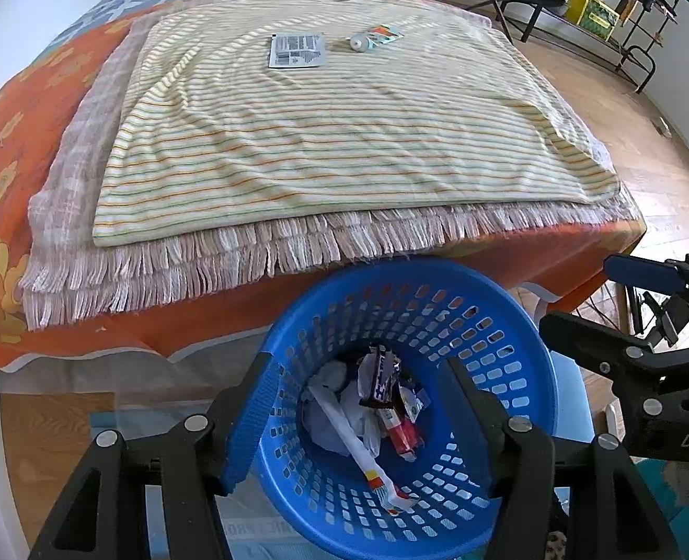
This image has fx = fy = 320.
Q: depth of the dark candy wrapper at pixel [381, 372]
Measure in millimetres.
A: approx. 382 mm
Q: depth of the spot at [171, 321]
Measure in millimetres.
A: approx. 219 mm
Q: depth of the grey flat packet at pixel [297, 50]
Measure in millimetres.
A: approx. 278 mm
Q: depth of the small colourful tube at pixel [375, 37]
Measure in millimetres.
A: approx. 299 mm
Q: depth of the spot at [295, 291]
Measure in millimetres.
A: approx. 223 mm
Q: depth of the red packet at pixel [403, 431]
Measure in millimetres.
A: approx. 371 mm
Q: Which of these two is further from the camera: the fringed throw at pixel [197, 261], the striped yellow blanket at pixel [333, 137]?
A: the striped yellow blanket
